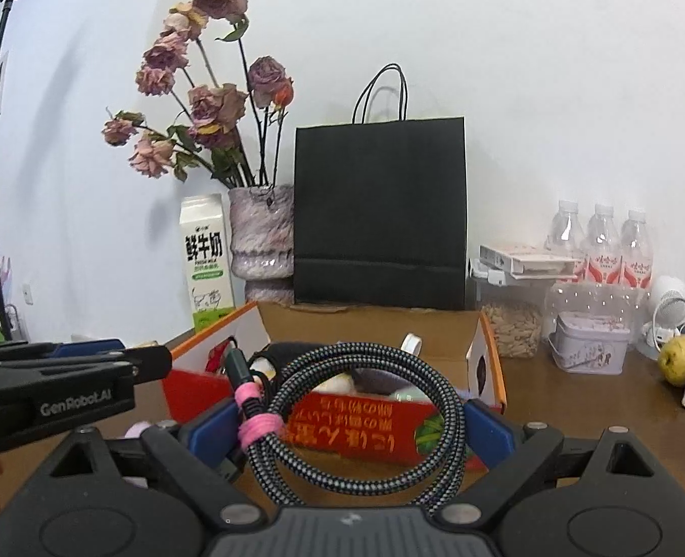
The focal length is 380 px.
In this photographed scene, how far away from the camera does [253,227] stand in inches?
22.07

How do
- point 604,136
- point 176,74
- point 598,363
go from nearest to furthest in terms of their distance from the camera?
point 598,363, point 604,136, point 176,74

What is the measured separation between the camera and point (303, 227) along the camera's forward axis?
554mm

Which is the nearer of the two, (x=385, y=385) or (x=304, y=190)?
(x=385, y=385)

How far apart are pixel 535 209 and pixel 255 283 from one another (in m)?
0.46

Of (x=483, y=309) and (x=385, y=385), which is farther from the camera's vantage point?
(x=483, y=309)

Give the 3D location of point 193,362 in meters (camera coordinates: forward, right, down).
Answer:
(0.391, -0.167, 0.092)

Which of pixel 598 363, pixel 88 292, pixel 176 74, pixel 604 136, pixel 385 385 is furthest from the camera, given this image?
pixel 88 292

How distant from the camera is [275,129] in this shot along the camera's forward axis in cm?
64.2

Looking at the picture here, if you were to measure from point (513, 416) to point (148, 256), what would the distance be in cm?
83.7

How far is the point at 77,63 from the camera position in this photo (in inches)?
31.57

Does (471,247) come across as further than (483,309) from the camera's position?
Yes

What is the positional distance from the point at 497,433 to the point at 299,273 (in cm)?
48.4

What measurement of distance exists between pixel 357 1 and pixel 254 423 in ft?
2.27

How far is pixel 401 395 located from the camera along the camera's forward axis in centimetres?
30.2

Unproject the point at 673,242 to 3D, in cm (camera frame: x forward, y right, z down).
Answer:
(44.1, 54.6, -7.7)

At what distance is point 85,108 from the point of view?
81.5cm

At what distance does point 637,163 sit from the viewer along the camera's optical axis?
44.3cm

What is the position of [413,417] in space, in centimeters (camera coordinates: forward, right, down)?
(27.3, 5.5, 10.6)

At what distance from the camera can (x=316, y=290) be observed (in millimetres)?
564

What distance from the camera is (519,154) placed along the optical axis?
20.47 inches

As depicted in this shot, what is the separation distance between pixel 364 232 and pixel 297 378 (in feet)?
1.30

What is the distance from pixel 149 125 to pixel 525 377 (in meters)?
0.90
